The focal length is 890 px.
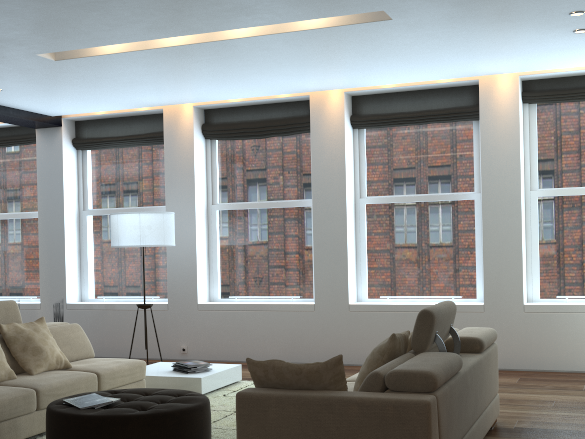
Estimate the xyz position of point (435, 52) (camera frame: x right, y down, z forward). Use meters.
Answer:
(1.25, -1.46, 7.91)

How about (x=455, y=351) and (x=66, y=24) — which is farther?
(x=66, y=24)

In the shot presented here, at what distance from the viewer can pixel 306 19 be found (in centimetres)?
661

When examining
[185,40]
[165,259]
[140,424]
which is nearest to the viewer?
[140,424]

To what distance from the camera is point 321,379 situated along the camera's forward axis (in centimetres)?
448

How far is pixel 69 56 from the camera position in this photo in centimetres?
768

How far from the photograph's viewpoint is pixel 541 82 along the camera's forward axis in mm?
9379

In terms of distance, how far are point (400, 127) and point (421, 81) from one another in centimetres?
78

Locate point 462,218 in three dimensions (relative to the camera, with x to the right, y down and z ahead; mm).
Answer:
(1831, -8, 9672)

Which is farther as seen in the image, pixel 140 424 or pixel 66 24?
pixel 66 24

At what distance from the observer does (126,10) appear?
6.19m

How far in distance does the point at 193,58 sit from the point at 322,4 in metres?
1.93

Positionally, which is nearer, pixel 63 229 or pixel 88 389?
pixel 88 389

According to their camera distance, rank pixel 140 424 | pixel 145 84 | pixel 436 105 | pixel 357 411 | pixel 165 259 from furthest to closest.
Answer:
1. pixel 165 259
2. pixel 436 105
3. pixel 145 84
4. pixel 140 424
5. pixel 357 411

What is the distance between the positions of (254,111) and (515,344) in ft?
13.0

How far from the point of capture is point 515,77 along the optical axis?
362 inches

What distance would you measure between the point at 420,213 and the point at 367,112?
128 cm

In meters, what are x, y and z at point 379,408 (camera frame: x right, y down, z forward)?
(0.42, 0.91, 4.24)

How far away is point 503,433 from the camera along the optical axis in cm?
614

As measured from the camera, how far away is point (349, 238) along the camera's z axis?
9822 mm

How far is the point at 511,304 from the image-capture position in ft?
30.0

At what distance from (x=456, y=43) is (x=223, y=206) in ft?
13.1

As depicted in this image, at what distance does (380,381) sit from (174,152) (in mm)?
6526
